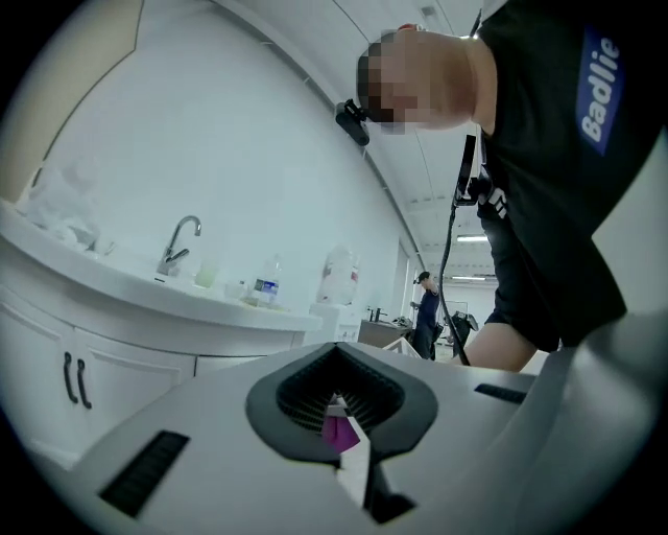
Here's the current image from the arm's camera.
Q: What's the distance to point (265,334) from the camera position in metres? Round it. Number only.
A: 0.4
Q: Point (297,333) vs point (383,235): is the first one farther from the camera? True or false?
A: false
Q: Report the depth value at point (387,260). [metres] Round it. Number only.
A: 2.5
